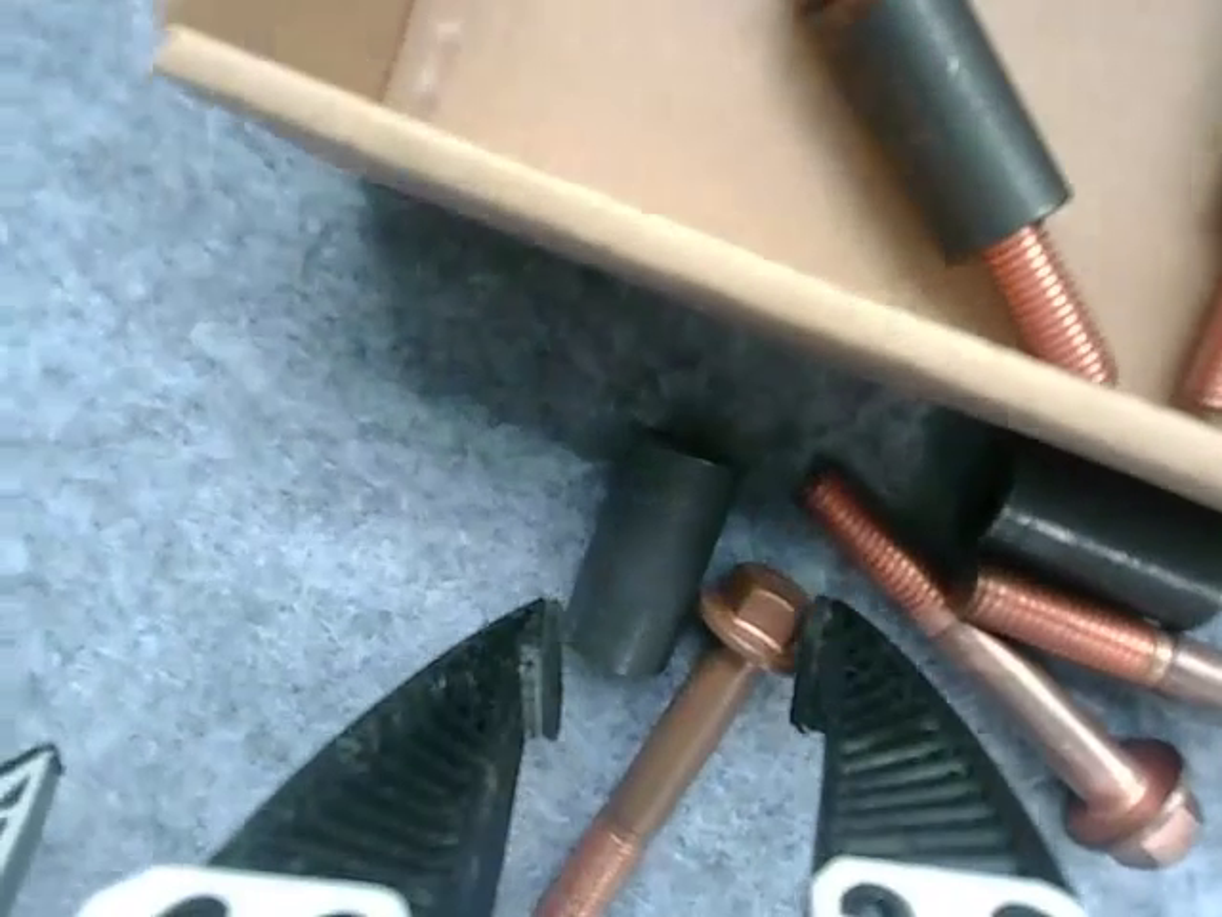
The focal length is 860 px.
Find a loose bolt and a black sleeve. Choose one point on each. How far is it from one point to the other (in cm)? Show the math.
Loose bolt: at (659, 755), depth ≈ 13.3 cm
Black sleeve: at (650, 554), depth ≈ 12.4 cm
Difference across the image ≈ 3.2 cm
Depth difference = 13.3 − 12.4 = 0.9 cm
Total distance = √(difference across the image² + depth difference²) = √(3.2² + 0.9²) = 3.3 cm
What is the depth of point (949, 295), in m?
0.128
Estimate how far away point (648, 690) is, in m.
0.141
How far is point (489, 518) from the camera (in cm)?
14.0
